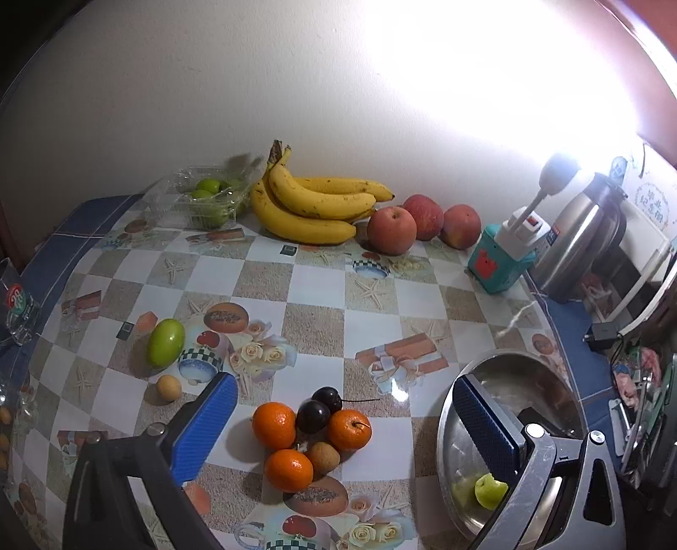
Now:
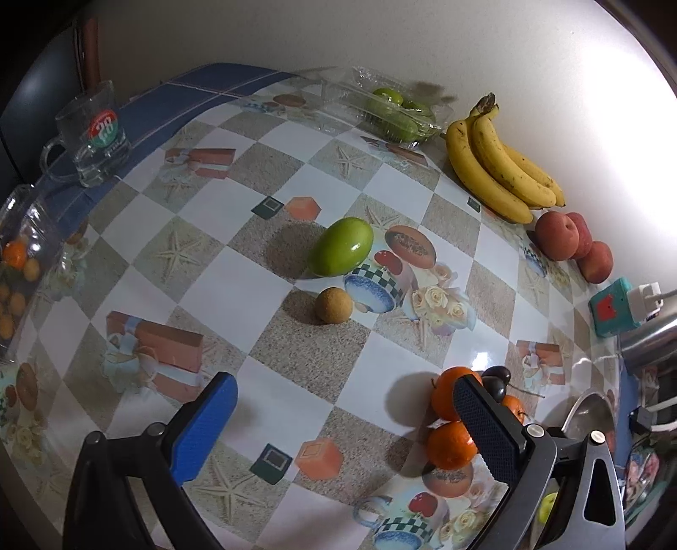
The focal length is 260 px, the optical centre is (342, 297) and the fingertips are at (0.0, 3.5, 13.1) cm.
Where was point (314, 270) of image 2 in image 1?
[151, 367]
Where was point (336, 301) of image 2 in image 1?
[163, 385]
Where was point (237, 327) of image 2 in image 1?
[122, 420]
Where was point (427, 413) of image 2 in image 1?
[265, 448]
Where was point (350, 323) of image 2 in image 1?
[187, 396]
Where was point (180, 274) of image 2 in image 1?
[87, 395]
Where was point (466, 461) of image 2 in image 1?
[305, 482]
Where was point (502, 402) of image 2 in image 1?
[329, 420]
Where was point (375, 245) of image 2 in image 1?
[197, 330]
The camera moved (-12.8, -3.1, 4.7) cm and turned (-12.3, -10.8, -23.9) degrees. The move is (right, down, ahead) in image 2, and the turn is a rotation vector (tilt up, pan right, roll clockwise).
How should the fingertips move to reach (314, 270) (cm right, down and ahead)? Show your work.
Same point in image 1: (151, 367)
Lens distortion: too large to triangulate
Estimated depth ~ 18.1 cm
Right of the camera = (x - centre x) * depth / focal length = (314 - 342) * 18.1 / 260 = -1.9 cm
Down from the camera = (y - centre y) * depth / focal length = (270 - 297) * 18.1 / 260 = -1.9 cm
Offset = (right, down, depth) - fingertips = (-1.9, -1.9, 18.1) - (0.0, 3.5, 13.1) = (-1.9, -5.4, 5.0) cm
Would closing now pinch that exact spot? no
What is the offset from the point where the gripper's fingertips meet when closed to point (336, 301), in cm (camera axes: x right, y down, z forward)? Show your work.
Same point in image 1: (163, 385)
Lens distortion: too large to triangulate
Estimated depth ~ 16.8 cm
Right of the camera = (x - centre x) * depth / focal length = (336 - 342) * 16.8 / 260 = -0.4 cm
Down from the camera = (y - centre y) * depth / focal length = (301 - 297) * 16.8 / 260 = 0.3 cm
Offset = (right, down, depth) - fingertips = (-0.4, 0.3, 16.8) - (0.0, 3.5, 13.1) = (-0.4, -3.2, 3.7) cm
Would closing now pinch that exact spot? no
